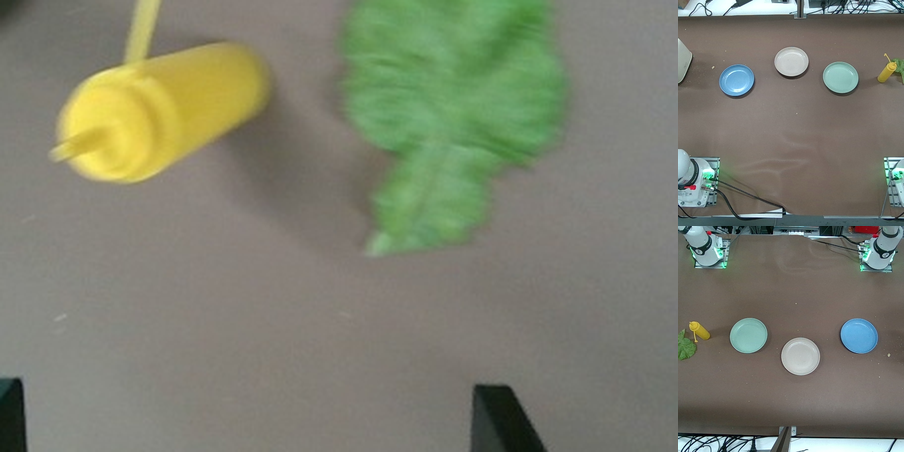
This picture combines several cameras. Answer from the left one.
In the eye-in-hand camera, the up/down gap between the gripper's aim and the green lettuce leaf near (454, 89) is 1.9 inches up.
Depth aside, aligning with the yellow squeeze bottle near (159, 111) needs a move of 1.8 inches left and 1.8 inches up.
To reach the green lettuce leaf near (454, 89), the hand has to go right.
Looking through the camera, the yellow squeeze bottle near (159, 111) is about 12.2 inches away.
